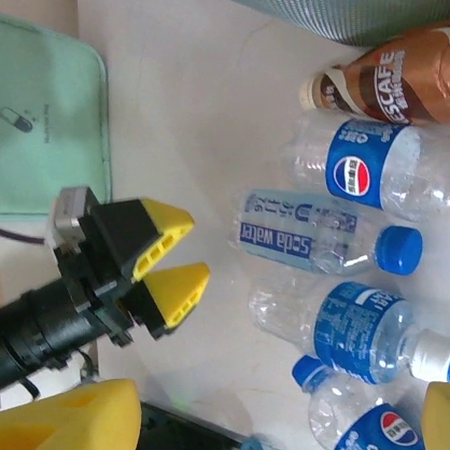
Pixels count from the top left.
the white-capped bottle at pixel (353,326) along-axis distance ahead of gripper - 6.0 in
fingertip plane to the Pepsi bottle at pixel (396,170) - 7.2 in
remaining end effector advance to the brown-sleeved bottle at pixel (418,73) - 7.4 in
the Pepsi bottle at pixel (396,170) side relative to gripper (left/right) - right
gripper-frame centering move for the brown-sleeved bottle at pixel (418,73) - right 3.0 in, then up 2.2 in
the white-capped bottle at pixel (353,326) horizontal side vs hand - right
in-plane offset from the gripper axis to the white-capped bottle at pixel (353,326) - right 1.9 in, then down 3.7 in
